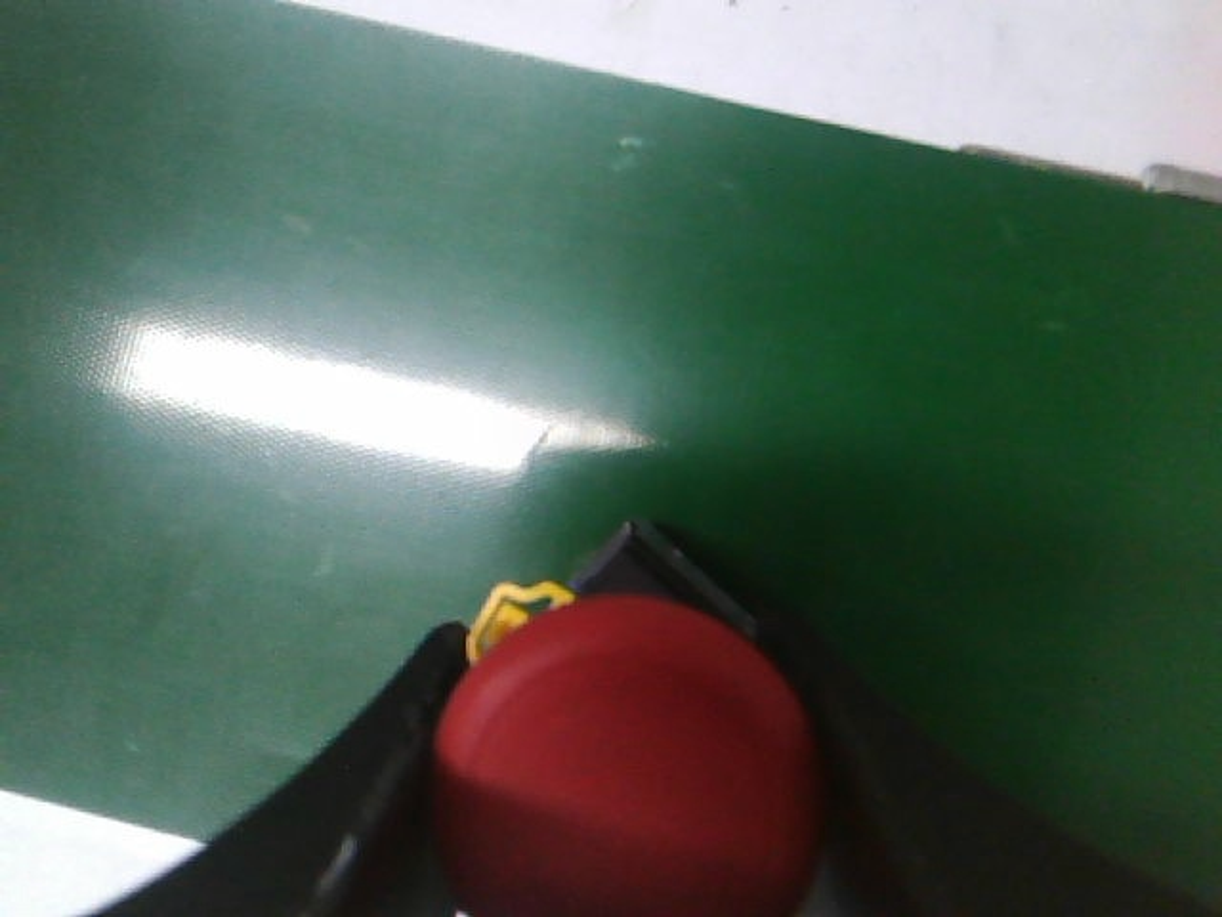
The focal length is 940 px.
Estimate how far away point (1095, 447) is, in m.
0.165
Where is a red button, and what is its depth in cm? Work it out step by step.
Position in the image: (631, 765)
Edge pixels: (436, 756), (816, 756)
Span in pixels = 816 - 436 = 380 px
True span: about 3.4 cm
Depth = focal length * true span / span in pixels = 940 * 3.4 / 380 = 8.4 cm
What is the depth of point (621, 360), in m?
0.169
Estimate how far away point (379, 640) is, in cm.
16.7
